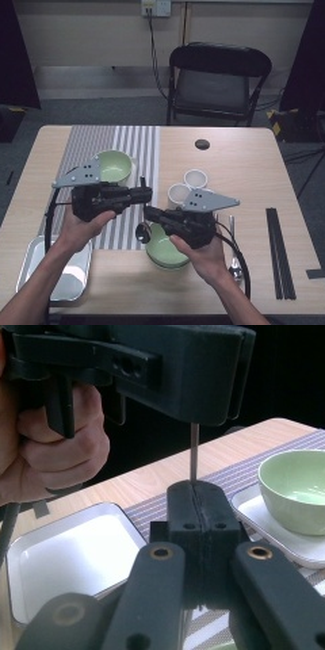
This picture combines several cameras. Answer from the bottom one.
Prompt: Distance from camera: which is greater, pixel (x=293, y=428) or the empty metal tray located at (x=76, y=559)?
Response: The farther one is pixel (x=293, y=428).

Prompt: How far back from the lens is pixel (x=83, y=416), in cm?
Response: Around 14.9 centimetres.

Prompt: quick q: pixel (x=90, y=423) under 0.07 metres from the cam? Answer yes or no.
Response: no

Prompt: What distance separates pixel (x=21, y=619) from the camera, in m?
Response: Around 0.283 metres.

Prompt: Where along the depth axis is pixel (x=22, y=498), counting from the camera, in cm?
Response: The camera is 19.5 centimetres from pixel (x=22, y=498).

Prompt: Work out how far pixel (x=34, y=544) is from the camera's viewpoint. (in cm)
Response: Close to 38.7 centimetres.

